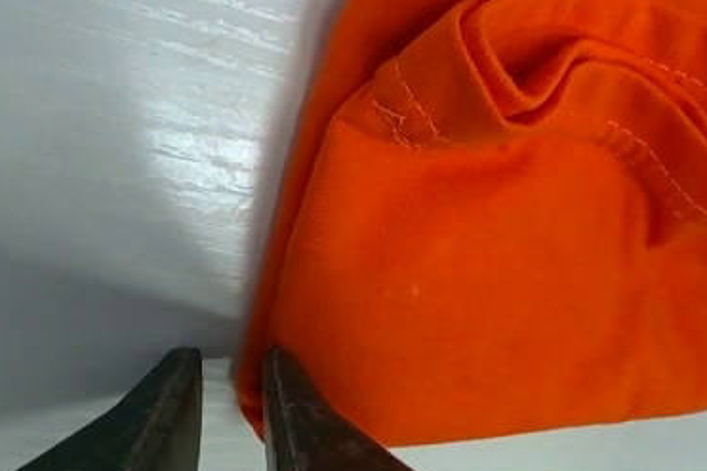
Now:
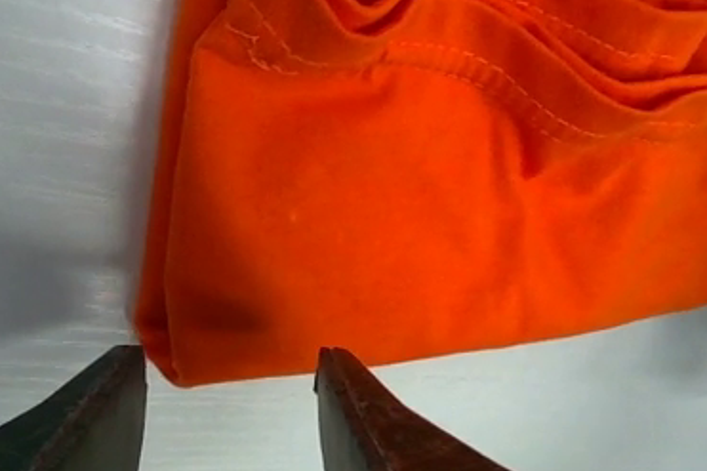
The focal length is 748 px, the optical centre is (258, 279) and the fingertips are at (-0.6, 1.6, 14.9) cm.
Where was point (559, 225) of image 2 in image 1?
[684, 303]
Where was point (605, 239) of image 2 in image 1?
out of view
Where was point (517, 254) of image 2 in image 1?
[637, 330]
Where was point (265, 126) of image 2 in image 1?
[394, 197]
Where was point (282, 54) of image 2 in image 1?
[428, 134]
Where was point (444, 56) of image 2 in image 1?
[588, 124]
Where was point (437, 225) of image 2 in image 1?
[559, 299]
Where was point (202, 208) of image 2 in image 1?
[319, 282]
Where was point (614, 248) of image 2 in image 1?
out of view
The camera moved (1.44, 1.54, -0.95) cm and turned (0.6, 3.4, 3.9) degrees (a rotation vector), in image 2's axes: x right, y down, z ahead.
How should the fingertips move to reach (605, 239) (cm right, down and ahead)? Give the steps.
Same point in image 1: out of view, so can't triangulate
Estimated depth ≈ 20.2 cm
Right of the camera = (x - centre x) * depth / focal length = (605 - 258) * 20.2 / 748 = 9.4 cm
Down from the camera = (y - centre y) * depth / focal length = (239 - 279) * 20.2 / 748 = -1.1 cm
From the fingertips = (right, down, depth) - fingertips = (9.4, -1.1, 20.2) - (-0.6, 1.6, 14.9) = (10.0, -2.7, 5.3) cm
Between the fingers? no
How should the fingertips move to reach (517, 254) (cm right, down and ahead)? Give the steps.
Same point in image 1: (637, 330)
Lens distortion: small
Without the rotation = (637, 330) rotated by (-0.6, -3.4, -3.9) degrees = (586, 313)
Shift in x = 586 - 517 = 69 px
Pixels from centre = 586 - 258 = 328 px
Depth = (focal length * move right - pixels from centre * move ahead) / shift = (748 * 1.44 - 328 * (-0.95)) / 69 = (1077.12 - (-311.6)) / 69 = 1388.72 / 69 = 20.1 cm
Right of the camera = (x - centre x) * depth / focal length = (517 - 258) * 20.1 / 748 = 7.0 cm
Down from the camera = (y - centre y) * depth / focal length = (254 - 279) * 20.1 / 748 = -0.7 cm
From the fingertips = (right, down, depth) - fingertips = (7.0, -0.7, 20.1) - (-0.6, 1.6, 14.9) = (7.6, -2.3, 5.2) cm
Between the fingers? no
